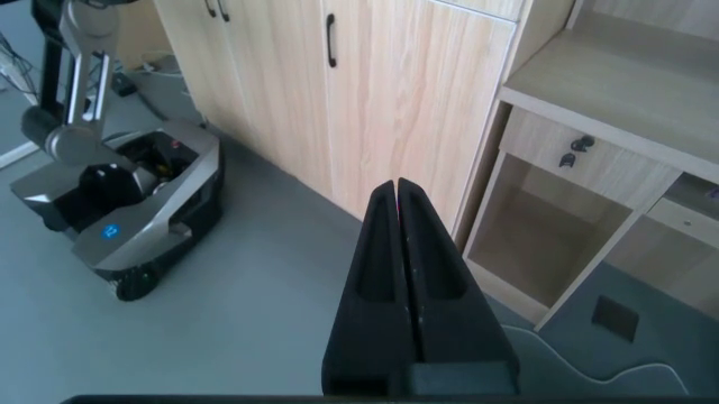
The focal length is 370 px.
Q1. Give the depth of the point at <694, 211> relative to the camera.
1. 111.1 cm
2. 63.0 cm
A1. 2.

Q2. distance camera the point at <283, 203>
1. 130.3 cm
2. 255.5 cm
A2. 1.

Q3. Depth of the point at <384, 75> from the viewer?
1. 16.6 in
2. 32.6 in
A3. 2.

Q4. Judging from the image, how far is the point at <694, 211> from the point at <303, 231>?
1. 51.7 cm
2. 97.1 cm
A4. 2.

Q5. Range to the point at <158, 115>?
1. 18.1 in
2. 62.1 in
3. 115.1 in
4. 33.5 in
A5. 2.

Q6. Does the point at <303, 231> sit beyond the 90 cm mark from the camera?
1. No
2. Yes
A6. 2.

